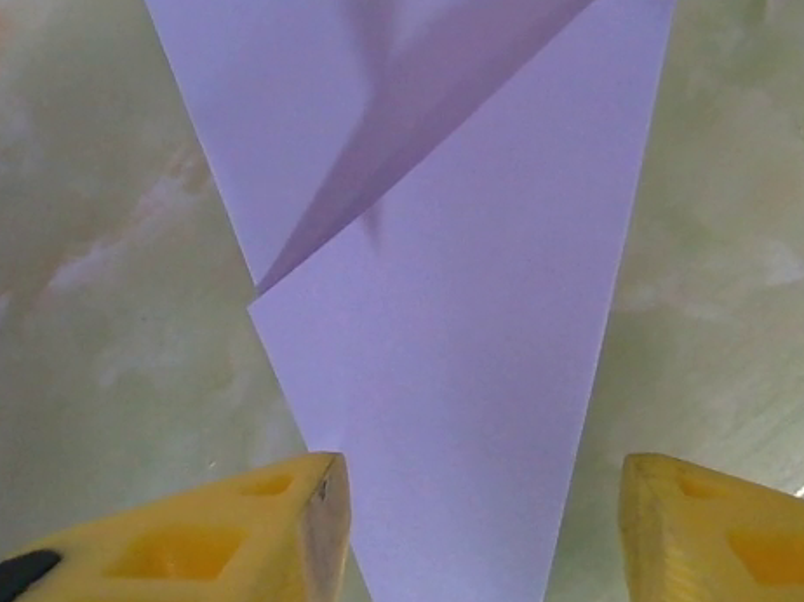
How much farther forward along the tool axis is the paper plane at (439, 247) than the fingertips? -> About 0.042 m.
